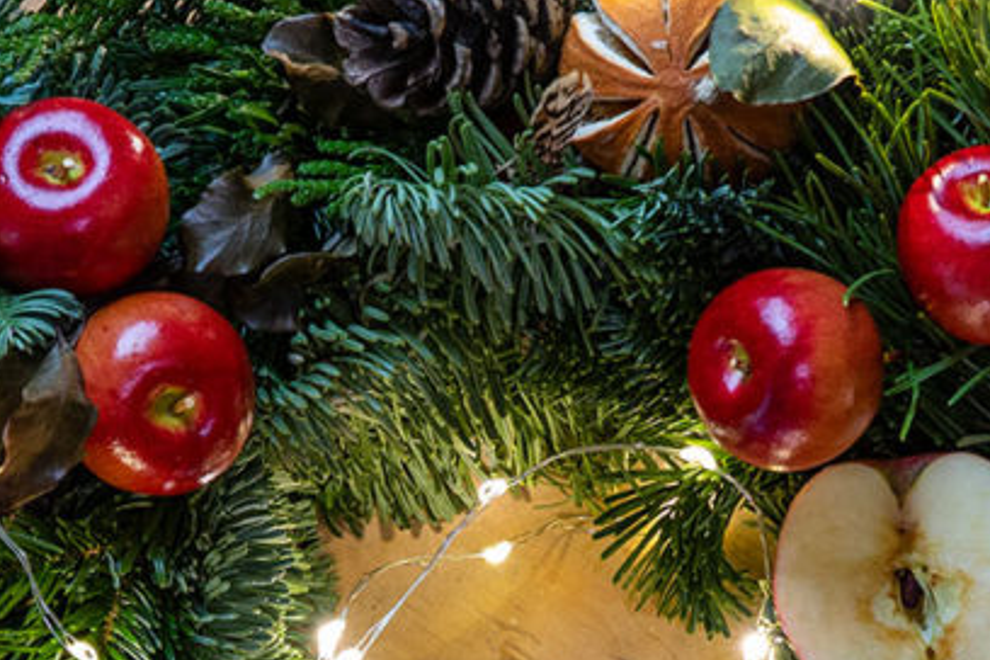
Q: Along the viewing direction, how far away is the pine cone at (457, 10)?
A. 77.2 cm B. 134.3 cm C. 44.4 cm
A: A.
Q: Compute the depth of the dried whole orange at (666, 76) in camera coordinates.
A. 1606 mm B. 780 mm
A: B.
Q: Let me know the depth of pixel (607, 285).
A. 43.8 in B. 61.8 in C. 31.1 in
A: C.
